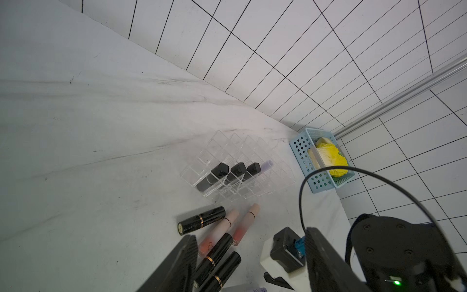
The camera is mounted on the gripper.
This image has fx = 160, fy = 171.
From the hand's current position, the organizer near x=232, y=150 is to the left.
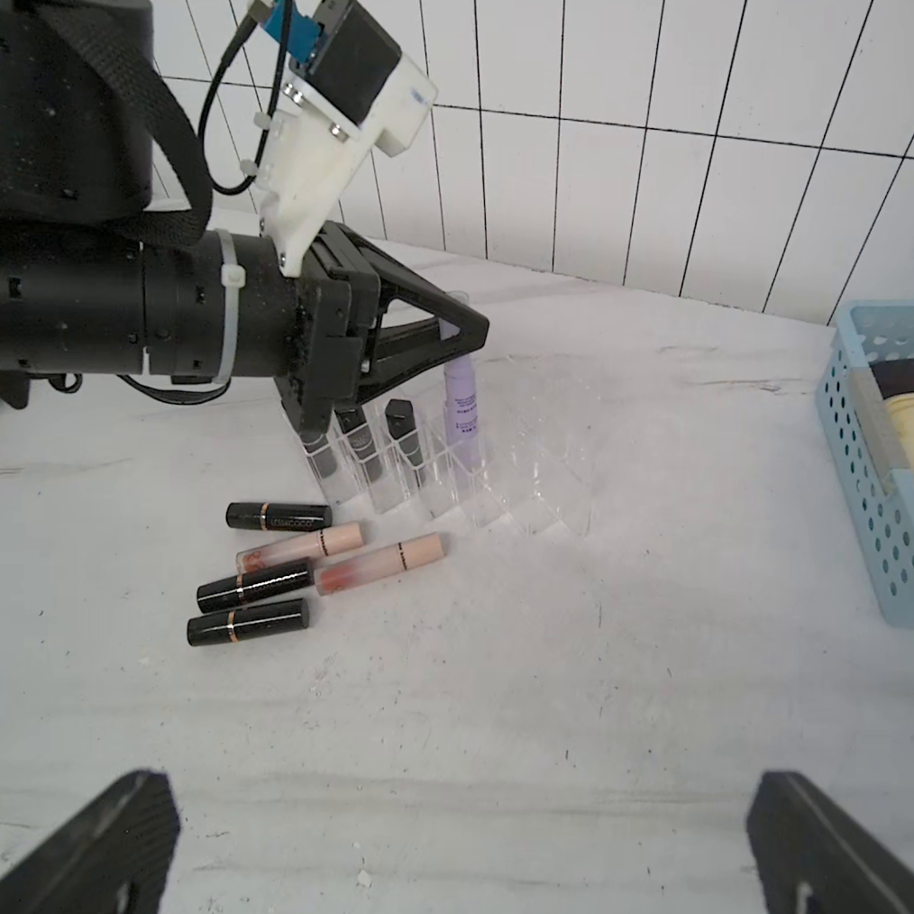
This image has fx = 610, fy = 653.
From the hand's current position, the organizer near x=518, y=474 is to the right.
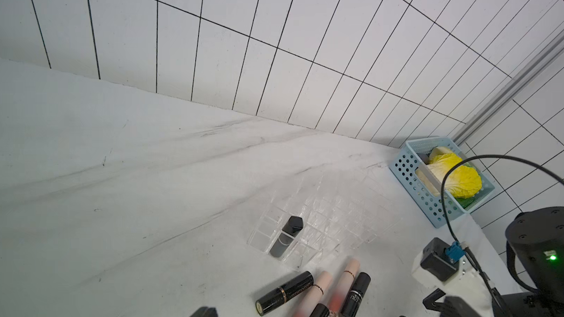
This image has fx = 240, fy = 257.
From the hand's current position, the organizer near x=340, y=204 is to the right.
